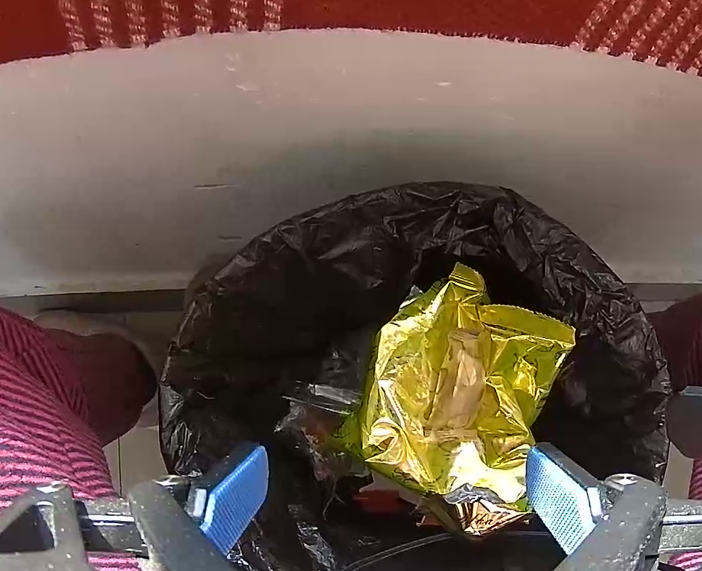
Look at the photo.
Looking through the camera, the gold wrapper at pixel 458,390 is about 32.6 centimeters away.
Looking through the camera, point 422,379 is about 32.8 centimeters away.
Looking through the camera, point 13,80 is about 25.8 centimeters away.
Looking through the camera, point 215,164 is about 38.3 centimeters away.
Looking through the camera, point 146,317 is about 63.8 centimeters away.
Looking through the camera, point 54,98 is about 28.4 centimeters away.
